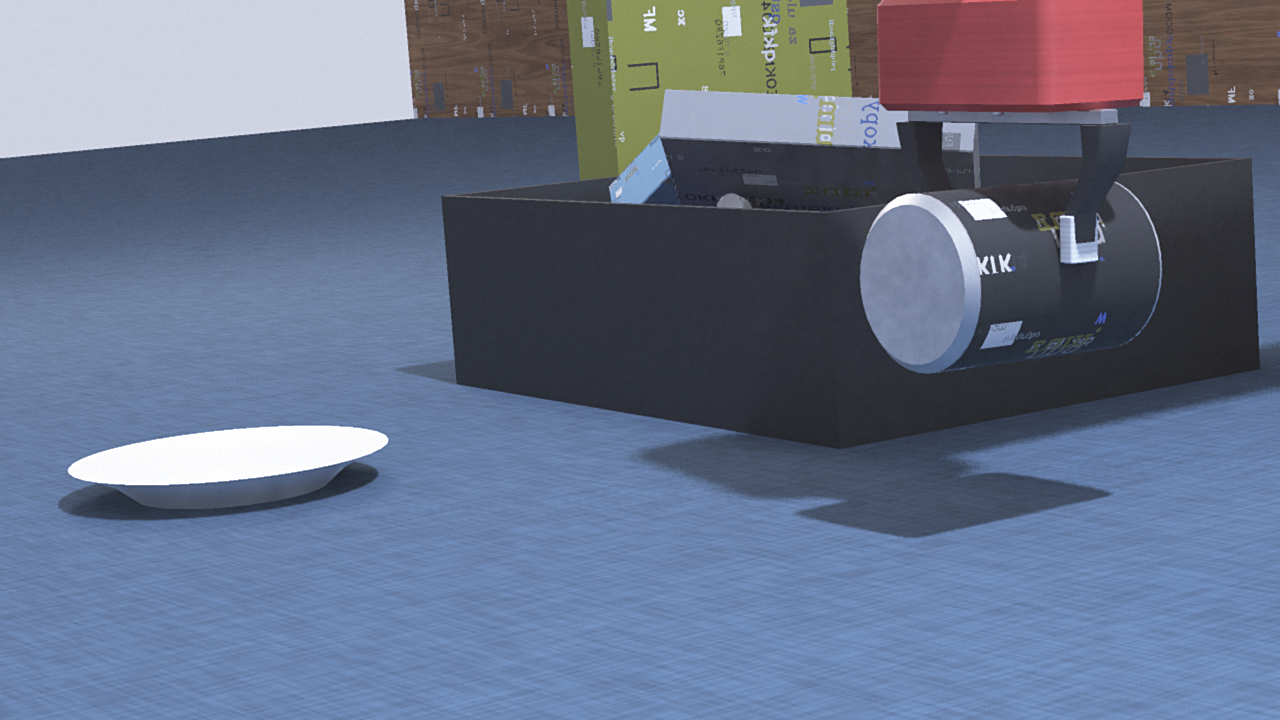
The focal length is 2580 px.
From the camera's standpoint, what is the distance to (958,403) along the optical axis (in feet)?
4.41

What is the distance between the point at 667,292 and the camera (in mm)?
1417

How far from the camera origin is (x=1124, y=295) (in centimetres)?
107.4

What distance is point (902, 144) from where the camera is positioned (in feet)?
3.68

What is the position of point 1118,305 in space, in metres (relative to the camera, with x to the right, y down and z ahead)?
(0.199, -0.023, 1.074)

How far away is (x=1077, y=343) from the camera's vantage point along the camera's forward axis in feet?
3.54

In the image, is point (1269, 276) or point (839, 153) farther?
point (1269, 276)

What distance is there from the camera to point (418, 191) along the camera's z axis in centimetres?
357.3

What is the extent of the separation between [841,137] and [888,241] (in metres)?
0.40

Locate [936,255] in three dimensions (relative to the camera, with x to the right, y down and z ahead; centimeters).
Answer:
(12.0, -4.2, 104.0)

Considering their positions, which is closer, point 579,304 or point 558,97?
point 579,304

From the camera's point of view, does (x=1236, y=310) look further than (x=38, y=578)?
Yes

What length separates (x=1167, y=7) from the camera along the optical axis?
4.37 metres

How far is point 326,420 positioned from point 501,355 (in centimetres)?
12.2

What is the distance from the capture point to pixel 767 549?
3.535 feet

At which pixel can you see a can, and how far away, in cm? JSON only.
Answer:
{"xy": [1004, 276], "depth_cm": 103.4}

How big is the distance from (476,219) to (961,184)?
30.4cm

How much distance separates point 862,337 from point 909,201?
259 millimetres
